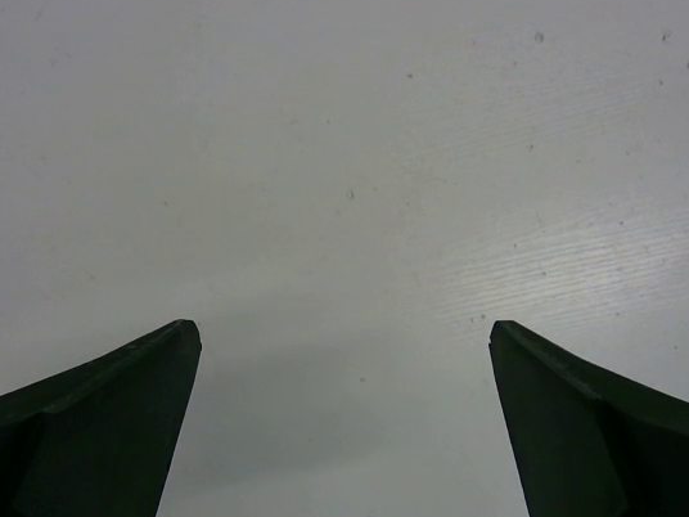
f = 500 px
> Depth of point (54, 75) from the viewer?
Around 38.9 cm
